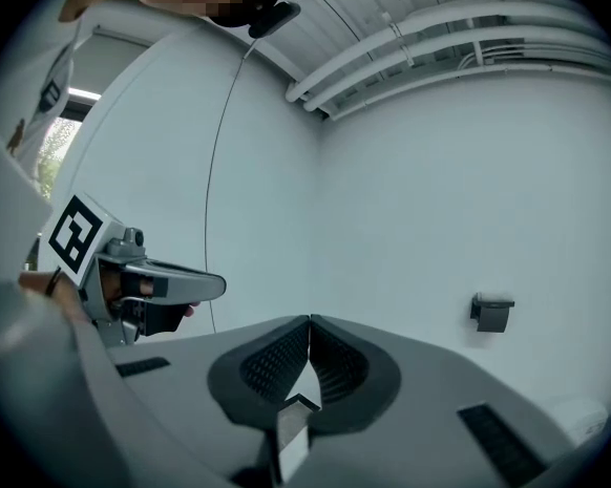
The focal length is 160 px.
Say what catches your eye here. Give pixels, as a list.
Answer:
- black wall holder (491, 312)

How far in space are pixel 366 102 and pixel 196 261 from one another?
1.629 meters

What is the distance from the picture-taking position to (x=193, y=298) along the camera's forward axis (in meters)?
0.130

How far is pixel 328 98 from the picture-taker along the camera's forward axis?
995 mm

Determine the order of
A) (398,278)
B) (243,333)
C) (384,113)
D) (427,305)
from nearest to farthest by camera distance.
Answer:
1. (243,333)
2. (427,305)
3. (398,278)
4. (384,113)

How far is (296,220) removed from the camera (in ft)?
3.830

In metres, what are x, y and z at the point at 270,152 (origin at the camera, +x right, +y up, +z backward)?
(-0.248, 0.631, -0.998)

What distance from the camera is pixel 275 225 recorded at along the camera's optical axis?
1.032 m

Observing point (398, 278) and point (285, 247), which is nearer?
point (398, 278)

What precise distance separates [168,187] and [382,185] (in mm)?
1180

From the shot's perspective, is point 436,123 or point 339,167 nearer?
point 436,123

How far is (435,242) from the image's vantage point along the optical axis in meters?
0.659

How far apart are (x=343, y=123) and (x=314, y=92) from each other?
1.257 ft

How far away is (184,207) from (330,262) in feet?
3.086

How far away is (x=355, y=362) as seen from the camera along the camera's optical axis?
6.4 cm

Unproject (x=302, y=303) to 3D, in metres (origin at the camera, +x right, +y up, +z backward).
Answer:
(-0.022, -0.463, -1.187)

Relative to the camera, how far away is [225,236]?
31.33 inches

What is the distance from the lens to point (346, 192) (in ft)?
3.620
